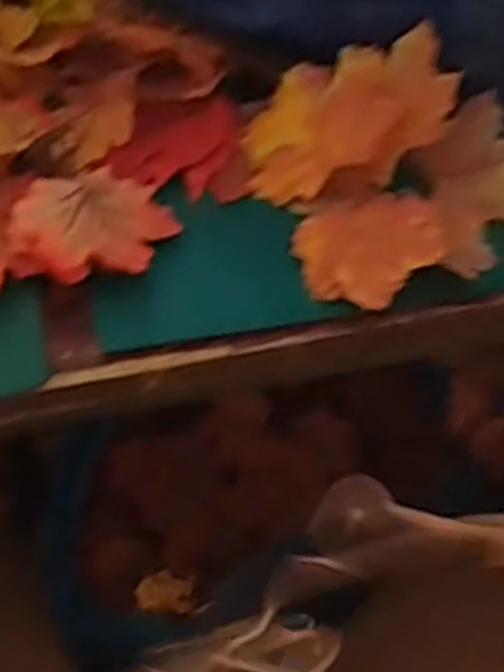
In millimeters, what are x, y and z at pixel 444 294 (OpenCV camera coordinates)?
(111, -20, 522)

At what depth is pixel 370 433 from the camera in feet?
3.390

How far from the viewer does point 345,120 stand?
56.0 cm

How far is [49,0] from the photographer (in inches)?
24.73

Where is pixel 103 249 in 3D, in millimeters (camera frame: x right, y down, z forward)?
(-88, -48, 500)

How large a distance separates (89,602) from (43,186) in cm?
58.5

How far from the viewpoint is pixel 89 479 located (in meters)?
0.905

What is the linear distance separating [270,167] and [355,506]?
306 mm

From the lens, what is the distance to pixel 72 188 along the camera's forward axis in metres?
0.528

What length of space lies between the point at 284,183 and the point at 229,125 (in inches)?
2.21

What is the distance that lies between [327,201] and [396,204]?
0.156 feet

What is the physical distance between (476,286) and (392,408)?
1.657 feet

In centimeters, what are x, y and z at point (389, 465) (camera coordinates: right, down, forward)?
(16.8, 16.2, 103.9)

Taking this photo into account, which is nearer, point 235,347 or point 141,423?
point 235,347

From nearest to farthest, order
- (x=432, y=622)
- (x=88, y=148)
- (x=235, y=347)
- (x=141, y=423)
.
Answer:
(x=235, y=347)
(x=88, y=148)
(x=432, y=622)
(x=141, y=423)

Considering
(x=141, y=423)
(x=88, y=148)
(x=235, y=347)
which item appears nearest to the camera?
(x=235, y=347)

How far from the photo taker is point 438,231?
1.700ft

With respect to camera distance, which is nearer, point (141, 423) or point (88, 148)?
point (88, 148)

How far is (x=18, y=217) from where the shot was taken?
509 millimetres

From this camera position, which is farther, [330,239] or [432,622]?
[432,622]

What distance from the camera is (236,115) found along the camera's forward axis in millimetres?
587

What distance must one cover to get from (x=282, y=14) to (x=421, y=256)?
17.5 cm

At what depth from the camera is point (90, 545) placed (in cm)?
92.7
